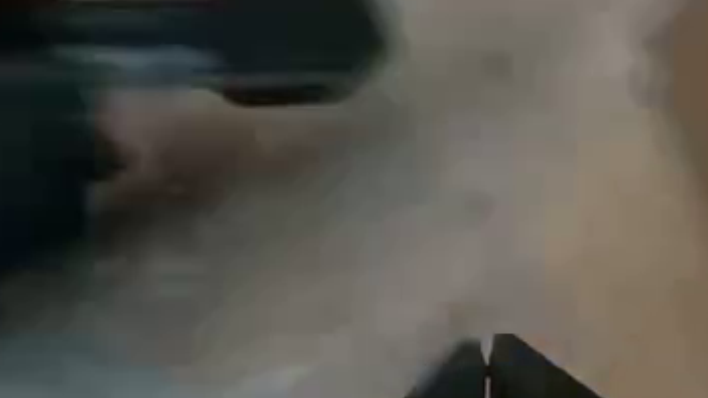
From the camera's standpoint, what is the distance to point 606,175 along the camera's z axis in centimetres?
28.9

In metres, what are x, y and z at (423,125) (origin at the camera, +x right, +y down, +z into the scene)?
(0.033, -0.034, 0.307)

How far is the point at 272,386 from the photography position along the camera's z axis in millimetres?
253

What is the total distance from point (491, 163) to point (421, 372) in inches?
4.04

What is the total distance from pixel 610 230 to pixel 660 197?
0.030 m

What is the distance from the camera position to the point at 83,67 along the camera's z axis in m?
0.143

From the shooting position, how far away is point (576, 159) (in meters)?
0.295

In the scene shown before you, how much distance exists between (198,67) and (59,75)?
0.090ft

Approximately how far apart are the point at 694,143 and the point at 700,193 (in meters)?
0.025

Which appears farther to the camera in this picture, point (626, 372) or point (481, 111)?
point (481, 111)

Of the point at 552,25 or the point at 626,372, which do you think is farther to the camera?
the point at 552,25

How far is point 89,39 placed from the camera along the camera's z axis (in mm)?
142

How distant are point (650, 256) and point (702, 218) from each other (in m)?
0.032

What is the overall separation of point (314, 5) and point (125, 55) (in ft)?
0.136

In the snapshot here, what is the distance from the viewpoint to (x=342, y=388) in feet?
0.824

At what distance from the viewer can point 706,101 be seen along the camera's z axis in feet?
0.924

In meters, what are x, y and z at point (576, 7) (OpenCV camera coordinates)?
(0.116, -0.100, 0.338)

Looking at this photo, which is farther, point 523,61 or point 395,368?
point 523,61

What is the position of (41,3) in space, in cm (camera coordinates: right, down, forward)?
(-6.2, -3.9, 14.1)

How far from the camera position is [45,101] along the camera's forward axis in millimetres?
147

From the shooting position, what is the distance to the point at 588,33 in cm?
33.0
